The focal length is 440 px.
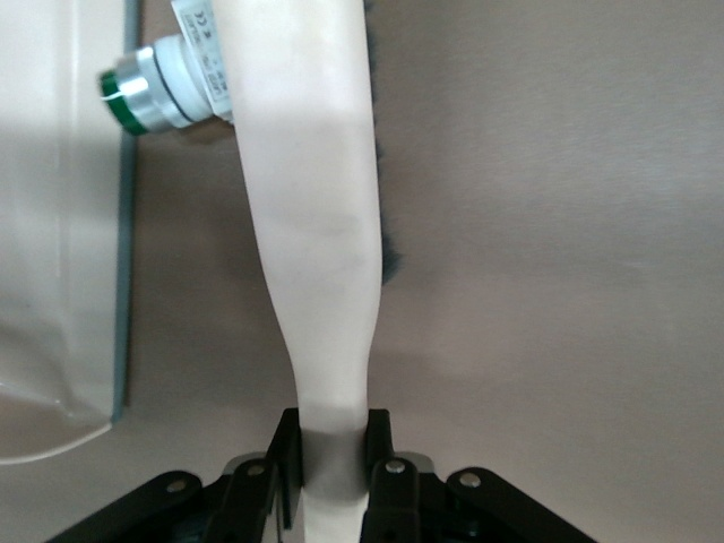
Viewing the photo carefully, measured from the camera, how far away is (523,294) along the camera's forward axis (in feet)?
0.581

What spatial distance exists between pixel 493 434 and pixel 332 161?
143 mm

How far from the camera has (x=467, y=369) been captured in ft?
0.616

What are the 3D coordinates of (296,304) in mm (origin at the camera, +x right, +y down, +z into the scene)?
(-21, 10, 134)

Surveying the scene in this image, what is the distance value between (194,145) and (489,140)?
11.7cm

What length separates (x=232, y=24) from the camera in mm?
109

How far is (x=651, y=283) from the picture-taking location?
17.0 cm

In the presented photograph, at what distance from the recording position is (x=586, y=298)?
17.5 cm

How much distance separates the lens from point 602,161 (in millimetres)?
161

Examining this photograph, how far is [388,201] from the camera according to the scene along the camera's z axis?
17.3cm

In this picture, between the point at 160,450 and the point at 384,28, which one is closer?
the point at 384,28

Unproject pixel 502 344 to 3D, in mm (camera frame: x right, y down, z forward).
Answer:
(58, 30, 183)

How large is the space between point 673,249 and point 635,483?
106 mm

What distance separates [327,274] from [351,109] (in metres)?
0.047

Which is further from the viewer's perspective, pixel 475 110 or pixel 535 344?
pixel 535 344

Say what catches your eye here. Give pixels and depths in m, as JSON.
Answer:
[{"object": "brush handle", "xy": [322, 284], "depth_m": 0.131}, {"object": "white-and-green component", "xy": [170, 85], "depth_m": 0.153}]

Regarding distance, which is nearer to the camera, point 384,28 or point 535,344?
point 384,28

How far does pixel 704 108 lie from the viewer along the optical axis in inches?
6.04
